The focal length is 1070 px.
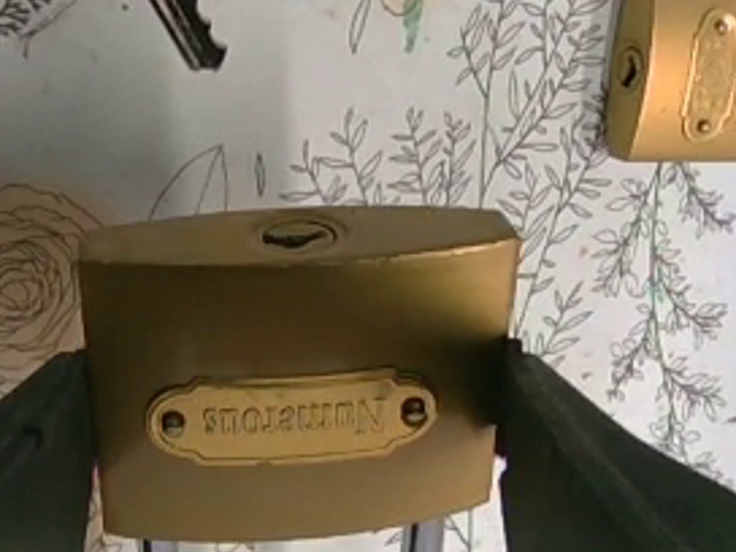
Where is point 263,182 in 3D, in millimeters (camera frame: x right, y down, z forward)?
(-20, -17, 197)

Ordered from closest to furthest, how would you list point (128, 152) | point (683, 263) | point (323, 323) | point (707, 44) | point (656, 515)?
point (656, 515)
point (323, 323)
point (128, 152)
point (707, 44)
point (683, 263)

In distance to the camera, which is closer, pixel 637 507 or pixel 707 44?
pixel 637 507

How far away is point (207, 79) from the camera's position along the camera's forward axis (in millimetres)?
186

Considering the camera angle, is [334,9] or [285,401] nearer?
[285,401]

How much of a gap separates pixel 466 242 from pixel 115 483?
57mm

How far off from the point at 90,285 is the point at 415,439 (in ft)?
0.16

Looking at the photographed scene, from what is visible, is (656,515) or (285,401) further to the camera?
(285,401)

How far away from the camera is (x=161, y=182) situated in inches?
7.43

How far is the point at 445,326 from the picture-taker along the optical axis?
140 millimetres

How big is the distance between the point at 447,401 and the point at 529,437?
2.3 centimetres

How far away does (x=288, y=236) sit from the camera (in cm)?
13.6

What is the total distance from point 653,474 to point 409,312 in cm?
4.5

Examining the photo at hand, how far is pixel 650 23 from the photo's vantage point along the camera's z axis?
207mm

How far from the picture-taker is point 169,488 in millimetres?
144

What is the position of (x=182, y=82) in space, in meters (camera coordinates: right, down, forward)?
(-0.033, -0.034, 0.185)

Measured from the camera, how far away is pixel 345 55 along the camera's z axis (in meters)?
0.20

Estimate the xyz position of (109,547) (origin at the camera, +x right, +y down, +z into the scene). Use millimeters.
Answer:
(-51, 53, 207)

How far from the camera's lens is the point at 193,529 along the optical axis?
148mm

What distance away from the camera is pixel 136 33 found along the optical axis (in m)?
0.18

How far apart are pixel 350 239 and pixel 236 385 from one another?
0.078 feet

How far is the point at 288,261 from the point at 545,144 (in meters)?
0.10

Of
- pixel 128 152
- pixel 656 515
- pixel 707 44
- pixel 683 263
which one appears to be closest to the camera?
pixel 656 515
